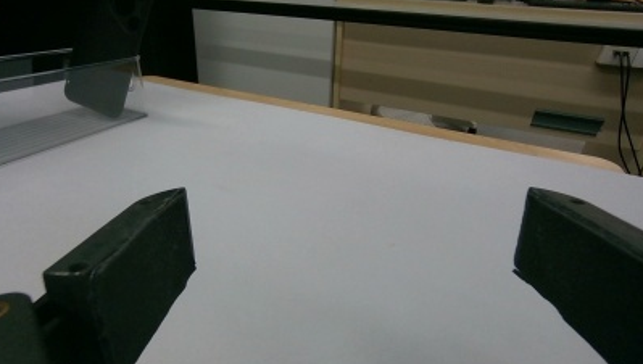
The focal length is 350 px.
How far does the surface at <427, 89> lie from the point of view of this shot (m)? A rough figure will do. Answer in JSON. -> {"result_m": 1.42}
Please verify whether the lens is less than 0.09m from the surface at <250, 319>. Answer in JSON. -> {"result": false}
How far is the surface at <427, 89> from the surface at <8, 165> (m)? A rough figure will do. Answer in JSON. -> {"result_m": 1.36}
